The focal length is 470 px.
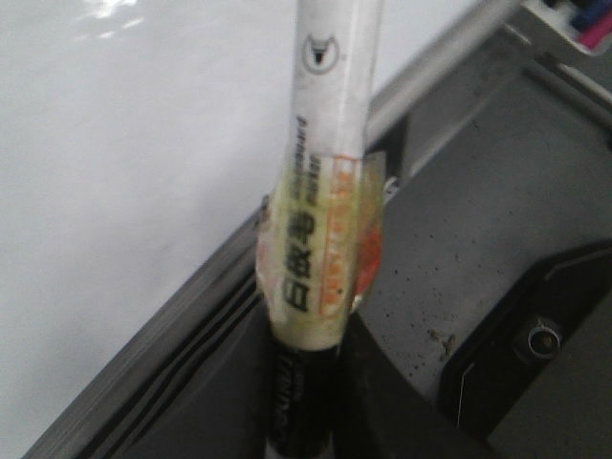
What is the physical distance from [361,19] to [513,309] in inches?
36.40

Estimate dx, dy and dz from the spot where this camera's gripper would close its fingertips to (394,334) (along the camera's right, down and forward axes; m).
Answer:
(0.185, 0.228, 0.879)

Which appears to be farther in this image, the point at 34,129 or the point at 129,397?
the point at 129,397

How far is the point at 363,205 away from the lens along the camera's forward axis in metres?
0.09

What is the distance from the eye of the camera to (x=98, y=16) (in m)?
0.16

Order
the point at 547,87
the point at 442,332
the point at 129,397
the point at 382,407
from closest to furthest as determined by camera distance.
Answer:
the point at 382,407 < the point at 129,397 < the point at 442,332 < the point at 547,87

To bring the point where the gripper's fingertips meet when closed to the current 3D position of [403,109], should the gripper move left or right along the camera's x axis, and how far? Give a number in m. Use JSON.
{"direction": "right", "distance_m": 0.047}

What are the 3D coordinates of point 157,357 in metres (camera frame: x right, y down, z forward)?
(-0.069, 0.068, 0.220)

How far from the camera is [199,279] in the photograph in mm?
216

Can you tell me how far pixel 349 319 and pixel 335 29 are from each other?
0.06 m

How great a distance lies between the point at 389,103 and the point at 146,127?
0.363 feet

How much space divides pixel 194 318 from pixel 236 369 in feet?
0.48

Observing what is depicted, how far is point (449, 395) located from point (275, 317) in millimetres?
908

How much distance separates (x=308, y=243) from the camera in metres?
0.09

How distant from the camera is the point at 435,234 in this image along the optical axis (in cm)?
102.3

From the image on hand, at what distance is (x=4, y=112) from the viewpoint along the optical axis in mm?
157

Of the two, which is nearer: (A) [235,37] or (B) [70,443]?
(A) [235,37]

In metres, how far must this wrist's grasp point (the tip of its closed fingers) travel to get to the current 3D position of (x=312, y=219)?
0.04

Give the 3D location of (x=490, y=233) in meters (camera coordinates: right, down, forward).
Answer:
(0.390, 0.050, 1.007)

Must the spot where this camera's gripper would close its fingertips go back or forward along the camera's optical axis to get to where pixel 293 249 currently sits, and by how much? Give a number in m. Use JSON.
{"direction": "back", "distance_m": 0.028}

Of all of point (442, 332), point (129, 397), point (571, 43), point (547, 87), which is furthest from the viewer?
point (547, 87)

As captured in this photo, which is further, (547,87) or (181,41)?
(547,87)

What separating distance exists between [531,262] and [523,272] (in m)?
0.03

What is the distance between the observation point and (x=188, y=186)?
197 millimetres

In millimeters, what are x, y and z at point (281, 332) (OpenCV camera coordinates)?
(-5, 24, 94)

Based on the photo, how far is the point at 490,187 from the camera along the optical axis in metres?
1.03

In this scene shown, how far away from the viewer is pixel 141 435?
0.23 metres
